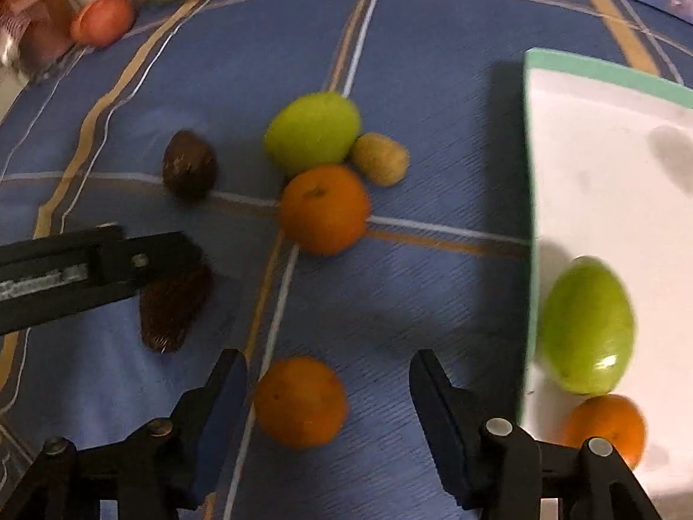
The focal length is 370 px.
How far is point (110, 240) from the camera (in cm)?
10.5
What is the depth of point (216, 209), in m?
0.191
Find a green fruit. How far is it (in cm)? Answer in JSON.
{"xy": [588, 326], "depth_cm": 9.5}
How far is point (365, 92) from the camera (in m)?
0.195
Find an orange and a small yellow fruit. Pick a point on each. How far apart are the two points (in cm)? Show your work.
Orange: at (301, 406), depth ≈ 11.9 cm
Small yellow fruit: at (380, 157), depth ≈ 15.9 cm
Difference across the image ≈ 10.3 cm
Depth difference = 15.9 − 11.9 = 4.0 cm
Straight-line distance = √(difference across the image² + depth difference²) = √(10.3² + 4.0²) = 11.0 cm
